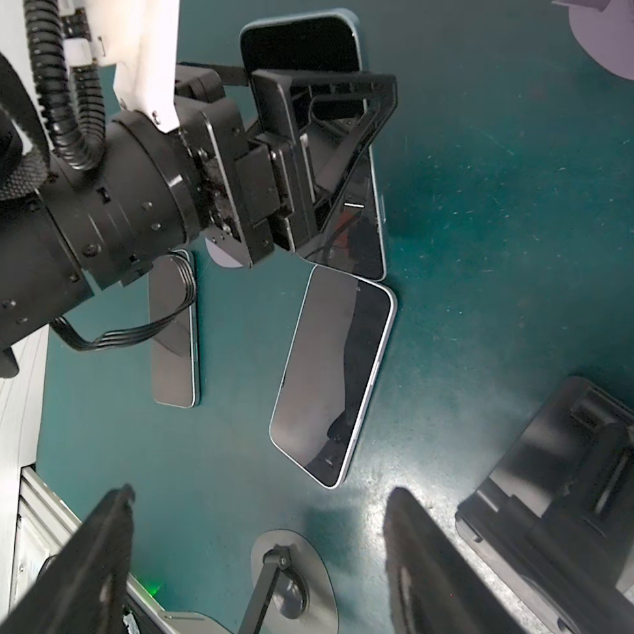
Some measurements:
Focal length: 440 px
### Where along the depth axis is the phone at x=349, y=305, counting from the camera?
Roughly 0.321m from the viewpoint.

